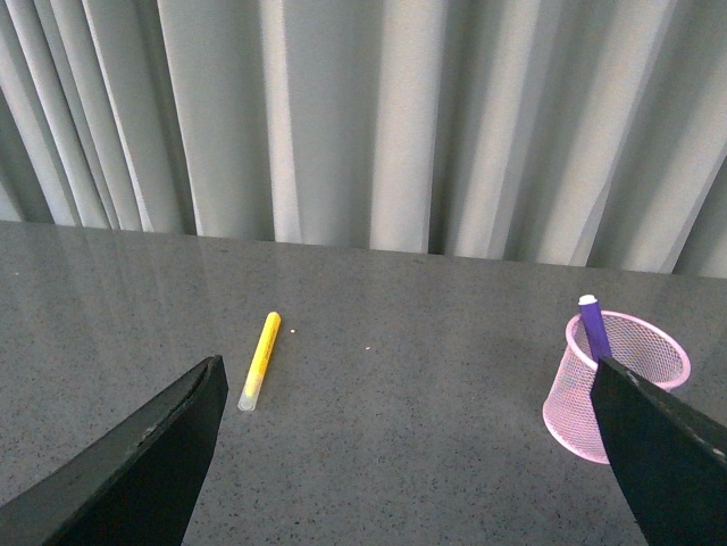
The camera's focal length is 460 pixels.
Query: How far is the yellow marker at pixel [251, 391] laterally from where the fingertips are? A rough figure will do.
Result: left by 11 cm
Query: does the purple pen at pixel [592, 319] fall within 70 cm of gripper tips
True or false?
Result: true
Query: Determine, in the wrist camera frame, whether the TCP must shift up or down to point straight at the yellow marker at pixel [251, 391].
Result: down
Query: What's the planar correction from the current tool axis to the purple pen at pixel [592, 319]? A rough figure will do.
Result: right by 18 cm / down by 14 cm
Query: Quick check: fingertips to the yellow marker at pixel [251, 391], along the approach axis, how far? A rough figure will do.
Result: 23 cm
